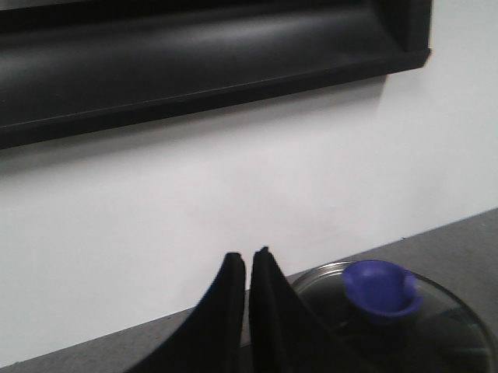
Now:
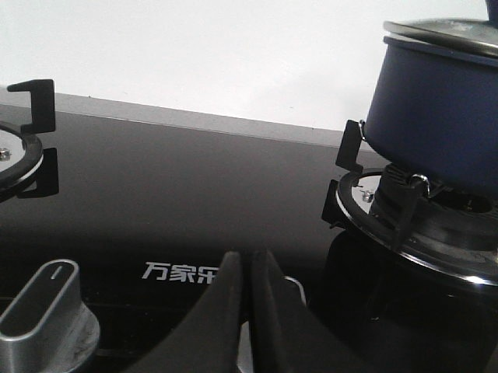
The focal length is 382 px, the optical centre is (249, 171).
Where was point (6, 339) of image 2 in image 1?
out of view
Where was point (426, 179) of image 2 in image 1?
out of view
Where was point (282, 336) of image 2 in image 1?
on the gripper
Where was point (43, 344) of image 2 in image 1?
out of view
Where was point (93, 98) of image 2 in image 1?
[21, 363]
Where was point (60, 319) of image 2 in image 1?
out of view
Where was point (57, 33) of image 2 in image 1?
out of view
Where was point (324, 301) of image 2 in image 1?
out of view
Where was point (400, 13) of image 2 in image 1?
[289, 174]
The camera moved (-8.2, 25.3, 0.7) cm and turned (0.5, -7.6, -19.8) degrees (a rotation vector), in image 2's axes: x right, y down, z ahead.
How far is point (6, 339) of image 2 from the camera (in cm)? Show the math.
Same point in image 1: out of view, so can't triangulate
Depth ~ 12.7 cm
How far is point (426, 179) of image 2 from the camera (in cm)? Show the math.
Same point in image 1: out of view, so can't triangulate
Depth ~ 25.5 cm
